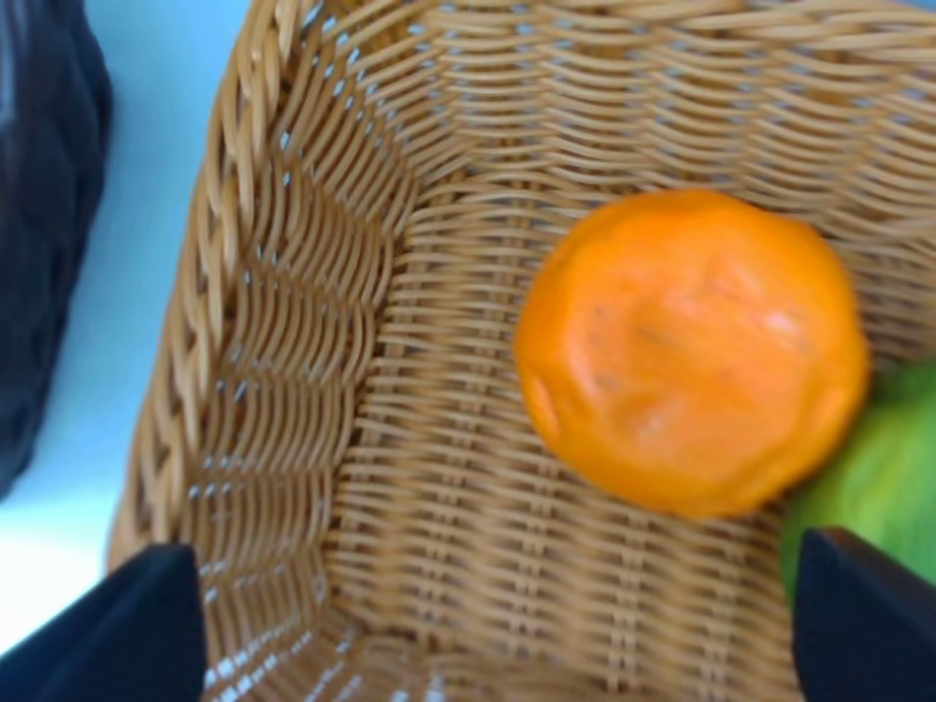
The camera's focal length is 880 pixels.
Move the jaws to point at the orange fruit at (688,353): how far each way? Tell me briefly. -> It needs 40 millimeters to the right and 8 millimeters up.
For the green fruit at (878,468), what's the left/right correction for the gripper? Tell me briefly. -> Probably 78 millimeters to the right.
Is the orange fruit at (688,353) still farther away than 50 millimeters along the line the tool tip is pointing? Reply YES or NO. -> YES
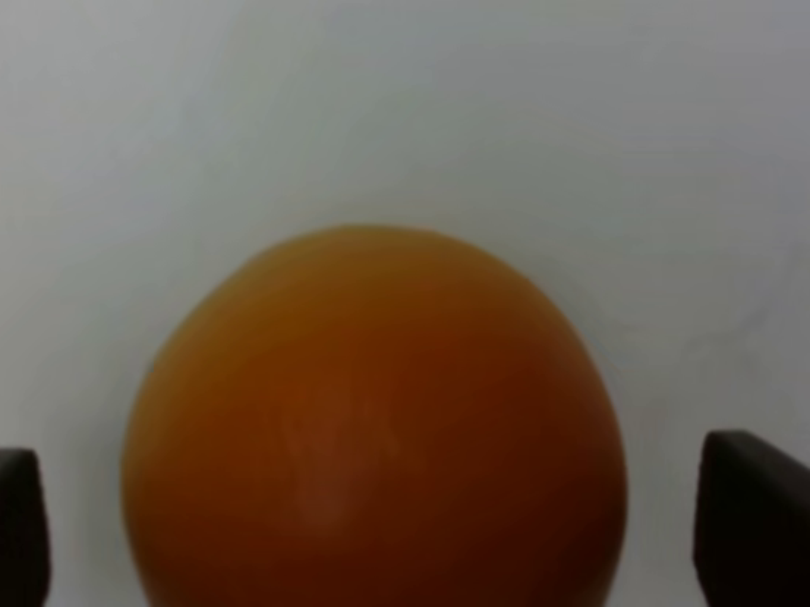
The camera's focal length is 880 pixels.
Move the jaws to point at the orange fruit at (363,402): how far each way? Tell me briefly. -> It needs 2 millimeters to the left and 23 millimeters up.
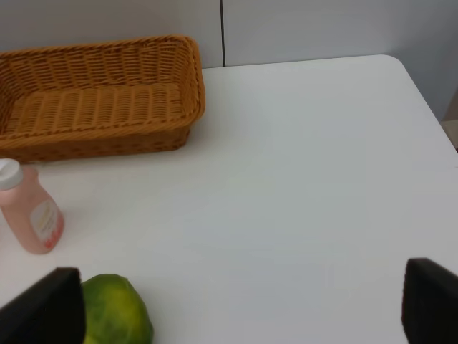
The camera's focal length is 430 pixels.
Move the jaws to point at the green fruit at (115,312): how far each way? Tell me briefly. -> It needs 92 millimeters to the left and 155 millimeters down.
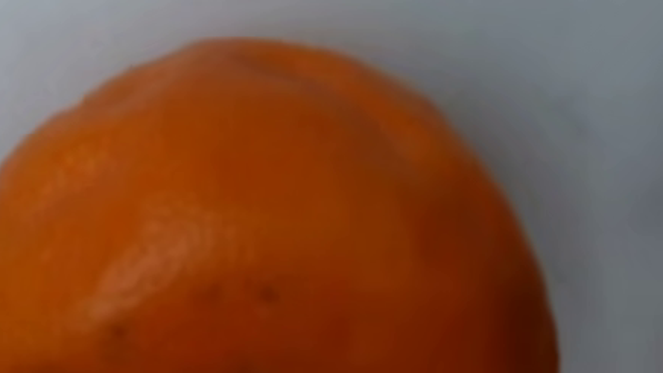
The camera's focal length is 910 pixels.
Move the jaws to point at the orange fruit at (239,244): how far each way? Tell me briefly. -> It needs 8 millimeters to the left and 27 millimeters up.
